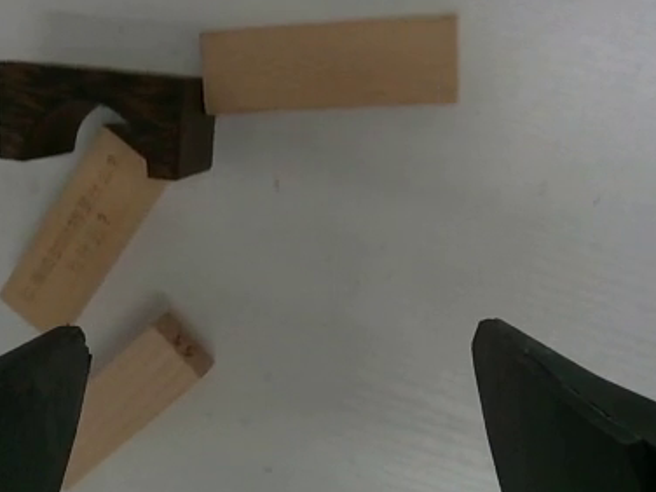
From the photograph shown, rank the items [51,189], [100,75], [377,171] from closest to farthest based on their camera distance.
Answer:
1. [100,75]
2. [377,171]
3. [51,189]

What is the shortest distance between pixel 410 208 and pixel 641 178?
66mm

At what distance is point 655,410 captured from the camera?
9.4 cm

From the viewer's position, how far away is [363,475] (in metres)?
0.238

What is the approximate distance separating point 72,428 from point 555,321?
144mm

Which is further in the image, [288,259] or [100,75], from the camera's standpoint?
[288,259]

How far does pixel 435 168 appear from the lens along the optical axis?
21.0 centimetres

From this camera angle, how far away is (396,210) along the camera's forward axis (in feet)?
0.705

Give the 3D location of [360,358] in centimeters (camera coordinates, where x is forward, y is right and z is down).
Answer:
(22.8, 1.0, 3.7)

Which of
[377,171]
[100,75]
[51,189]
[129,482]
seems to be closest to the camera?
[100,75]

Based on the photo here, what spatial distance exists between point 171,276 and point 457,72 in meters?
0.114

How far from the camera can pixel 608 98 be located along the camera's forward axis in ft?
0.646

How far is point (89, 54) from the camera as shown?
0.222m

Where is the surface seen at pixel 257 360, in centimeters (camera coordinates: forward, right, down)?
(23.5, -2.4, 3.9)

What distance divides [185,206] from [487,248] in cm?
9.8

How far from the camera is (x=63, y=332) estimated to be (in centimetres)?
13.5

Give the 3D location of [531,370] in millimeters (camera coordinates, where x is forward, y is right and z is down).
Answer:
(113, 33, 20)

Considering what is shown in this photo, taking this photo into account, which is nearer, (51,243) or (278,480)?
(51,243)

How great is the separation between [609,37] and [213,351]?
15.7 cm

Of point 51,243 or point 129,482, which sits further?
point 129,482

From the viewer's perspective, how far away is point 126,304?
0.787 feet

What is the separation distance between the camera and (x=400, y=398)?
9.01 inches

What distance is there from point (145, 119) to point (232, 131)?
0.110 ft
